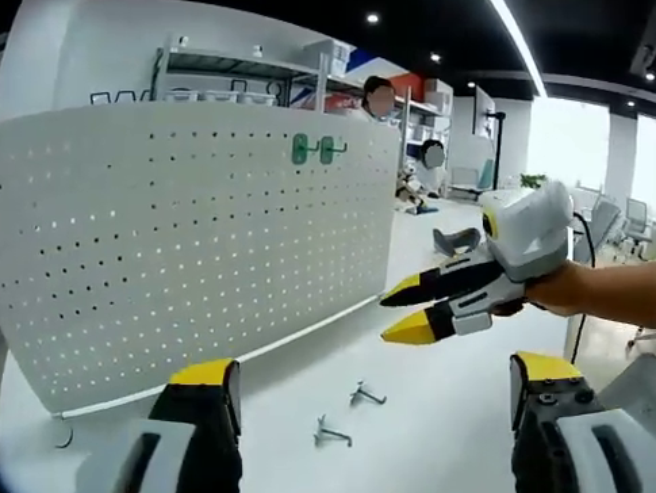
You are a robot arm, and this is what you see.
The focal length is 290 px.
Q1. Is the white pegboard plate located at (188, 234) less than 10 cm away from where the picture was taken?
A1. No.

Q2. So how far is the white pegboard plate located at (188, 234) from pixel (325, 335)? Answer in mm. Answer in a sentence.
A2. The actual distance between the white pegboard plate located at (188, 234) and pixel (325, 335) is close to 298 mm.

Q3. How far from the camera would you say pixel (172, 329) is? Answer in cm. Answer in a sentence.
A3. Along the camera's viewing axis, pixel (172, 329) is 33.1 cm out.

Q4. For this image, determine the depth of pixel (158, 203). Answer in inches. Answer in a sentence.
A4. The camera sees pixel (158, 203) at a depth of 11.1 in.

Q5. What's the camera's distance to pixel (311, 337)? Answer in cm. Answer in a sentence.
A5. The range from the camera to pixel (311, 337) is 49.3 cm.

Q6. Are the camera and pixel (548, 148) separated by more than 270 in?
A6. No.

